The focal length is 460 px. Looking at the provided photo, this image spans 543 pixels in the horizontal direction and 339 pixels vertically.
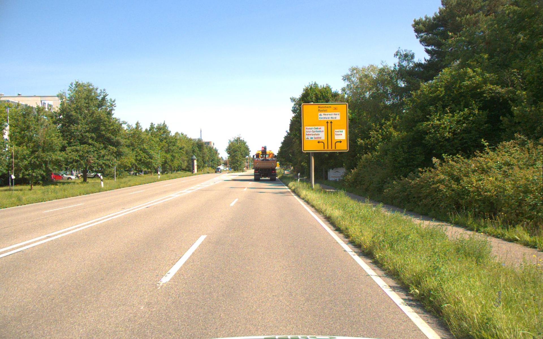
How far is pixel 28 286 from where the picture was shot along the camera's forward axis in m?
5.83

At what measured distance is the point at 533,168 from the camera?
42.5 ft

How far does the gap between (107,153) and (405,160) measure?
42203 mm

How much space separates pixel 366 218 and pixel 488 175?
18.7 ft

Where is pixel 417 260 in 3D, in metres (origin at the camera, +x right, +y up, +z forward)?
(1.98, -1.26, 6.39)

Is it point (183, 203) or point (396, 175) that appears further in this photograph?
point (396, 175)

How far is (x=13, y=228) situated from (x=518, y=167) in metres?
14.6

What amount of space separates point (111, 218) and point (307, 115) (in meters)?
20.2

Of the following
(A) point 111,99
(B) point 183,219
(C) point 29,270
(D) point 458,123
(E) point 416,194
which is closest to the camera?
(C) point 29,270

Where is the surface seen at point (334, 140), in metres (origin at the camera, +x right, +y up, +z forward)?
(4.06, 1.75, 31.77)

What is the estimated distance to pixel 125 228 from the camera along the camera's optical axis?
11130 mm

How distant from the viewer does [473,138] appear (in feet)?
65.6

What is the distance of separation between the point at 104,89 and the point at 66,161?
1589cm

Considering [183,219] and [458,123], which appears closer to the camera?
[183,219]

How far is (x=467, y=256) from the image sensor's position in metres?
7.21

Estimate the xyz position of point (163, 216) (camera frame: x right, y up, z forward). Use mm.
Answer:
(-3401, -1440, 13760)

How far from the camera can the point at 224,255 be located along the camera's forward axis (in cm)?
778

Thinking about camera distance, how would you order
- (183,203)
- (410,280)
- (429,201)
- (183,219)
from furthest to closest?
(183,203) → (429,201) → (183,219) → (410,280)

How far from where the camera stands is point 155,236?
992cm

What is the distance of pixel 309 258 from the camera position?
7739 millimetres

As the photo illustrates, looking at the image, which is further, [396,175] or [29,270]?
[396,175]

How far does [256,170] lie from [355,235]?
41.4 meters

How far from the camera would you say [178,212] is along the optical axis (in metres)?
15.2
